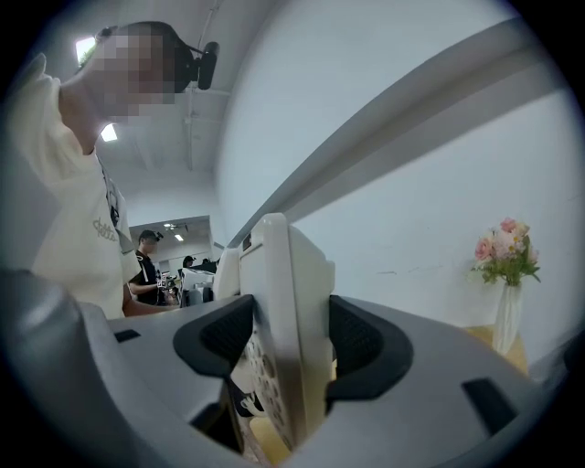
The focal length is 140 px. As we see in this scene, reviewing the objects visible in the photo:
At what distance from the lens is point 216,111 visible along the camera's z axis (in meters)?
1.445

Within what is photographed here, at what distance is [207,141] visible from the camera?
6.634 feet

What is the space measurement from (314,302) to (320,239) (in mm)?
677

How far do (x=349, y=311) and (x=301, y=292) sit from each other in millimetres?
30

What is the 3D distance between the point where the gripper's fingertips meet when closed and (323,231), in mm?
637

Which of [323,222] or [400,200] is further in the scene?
[323,222]

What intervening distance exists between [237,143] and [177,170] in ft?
8.012

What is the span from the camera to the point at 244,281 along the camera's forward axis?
110 millimetres

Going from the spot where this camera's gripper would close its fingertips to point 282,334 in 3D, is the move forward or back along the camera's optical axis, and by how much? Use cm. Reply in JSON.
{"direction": "back", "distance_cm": 3.7}

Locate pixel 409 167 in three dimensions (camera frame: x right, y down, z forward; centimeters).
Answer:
(38.2, -20.4, 34.4)

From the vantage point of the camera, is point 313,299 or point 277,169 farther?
point 277,169

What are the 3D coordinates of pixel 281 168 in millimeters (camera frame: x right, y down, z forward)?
(-44, -301, 635)

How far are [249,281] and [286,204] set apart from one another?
87.8 centimetres

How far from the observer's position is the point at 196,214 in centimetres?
251.9

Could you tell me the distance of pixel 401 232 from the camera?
405 mm

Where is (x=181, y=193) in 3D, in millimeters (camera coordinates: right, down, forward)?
(-2318, -791, 2424)

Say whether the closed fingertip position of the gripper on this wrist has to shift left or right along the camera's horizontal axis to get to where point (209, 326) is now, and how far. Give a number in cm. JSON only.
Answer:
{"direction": "left", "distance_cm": 3.0}

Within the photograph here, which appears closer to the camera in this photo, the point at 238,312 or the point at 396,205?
the point at 238,312

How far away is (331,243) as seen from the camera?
68.3 cm

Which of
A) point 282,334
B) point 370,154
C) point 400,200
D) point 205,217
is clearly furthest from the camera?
point 205,217

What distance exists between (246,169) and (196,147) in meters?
2.032

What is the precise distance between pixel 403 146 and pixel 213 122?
8.348 feet

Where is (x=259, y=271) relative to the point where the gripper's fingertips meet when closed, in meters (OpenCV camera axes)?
(-0.014, -0.026, -0.019)

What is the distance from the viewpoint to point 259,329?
0.282 ft

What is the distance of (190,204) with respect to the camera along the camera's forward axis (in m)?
2.494

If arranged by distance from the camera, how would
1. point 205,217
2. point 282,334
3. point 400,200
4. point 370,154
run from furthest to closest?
point 205,217
point 370,154
point 400,200
point 282,334

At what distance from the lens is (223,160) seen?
1.789 meters
